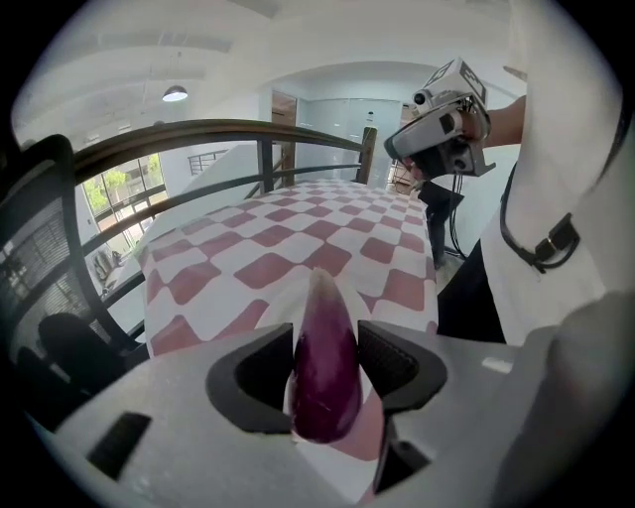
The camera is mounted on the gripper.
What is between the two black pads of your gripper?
A purple object that looks like an eggplant is between the two black pads.
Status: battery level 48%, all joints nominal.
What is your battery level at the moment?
My battery level is 48%.
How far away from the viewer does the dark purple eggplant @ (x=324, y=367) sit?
The depth is 71 mm.
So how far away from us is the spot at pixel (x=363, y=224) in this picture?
400 mm, roughly.
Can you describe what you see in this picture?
A gripper holds a purple, eggplant-like object over a table with a red and white checkered covering, while a person in a white top stands on the right holding a handheld device near a railing.
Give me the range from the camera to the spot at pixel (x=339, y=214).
About 442 mm.
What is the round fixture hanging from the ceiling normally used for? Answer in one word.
Lighting
